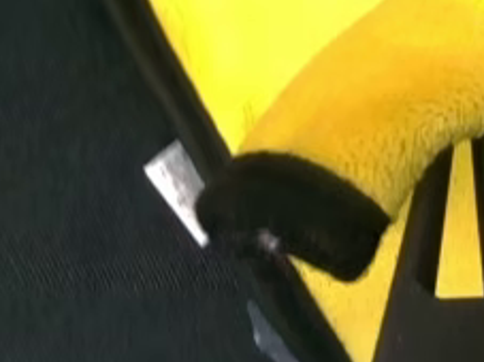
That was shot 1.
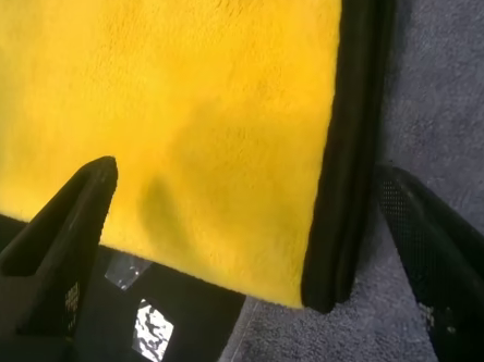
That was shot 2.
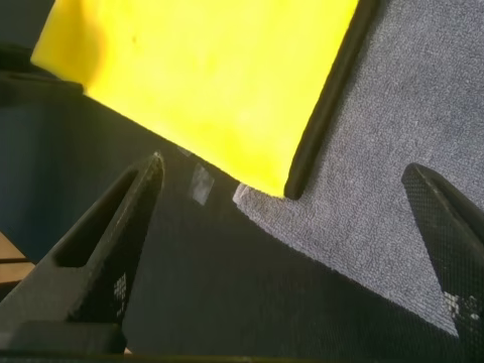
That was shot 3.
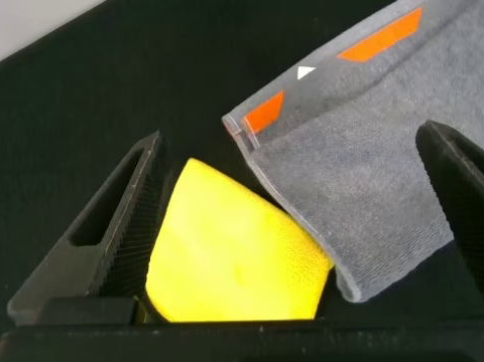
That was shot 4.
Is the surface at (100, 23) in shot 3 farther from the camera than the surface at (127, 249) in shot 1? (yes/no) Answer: yes
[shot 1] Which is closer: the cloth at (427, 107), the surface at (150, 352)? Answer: the cloth at (427, 107)
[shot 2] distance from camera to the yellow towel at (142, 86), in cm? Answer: 15.1 cm
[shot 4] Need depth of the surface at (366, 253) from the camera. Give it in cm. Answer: 25.6 cm
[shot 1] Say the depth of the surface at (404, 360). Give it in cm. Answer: 7.8 cm
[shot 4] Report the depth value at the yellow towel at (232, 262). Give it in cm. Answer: 23.7 cm
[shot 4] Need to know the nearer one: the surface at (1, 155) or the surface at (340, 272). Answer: the surface at (340, 272)
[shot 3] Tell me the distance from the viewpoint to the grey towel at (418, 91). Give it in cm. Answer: 17.0 cm
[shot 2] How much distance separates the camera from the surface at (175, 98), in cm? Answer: 14.7 cm
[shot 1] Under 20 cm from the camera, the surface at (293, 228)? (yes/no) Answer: yes
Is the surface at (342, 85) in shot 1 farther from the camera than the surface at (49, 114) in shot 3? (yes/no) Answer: no
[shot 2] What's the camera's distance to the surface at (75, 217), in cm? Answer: 8.8 cm
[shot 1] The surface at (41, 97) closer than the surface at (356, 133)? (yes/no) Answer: no
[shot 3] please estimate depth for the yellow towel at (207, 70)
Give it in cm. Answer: 23.9 cm
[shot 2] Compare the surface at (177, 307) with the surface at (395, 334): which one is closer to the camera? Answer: the surface at (395, 334)
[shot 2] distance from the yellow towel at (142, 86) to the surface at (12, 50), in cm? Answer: 7.6 cm
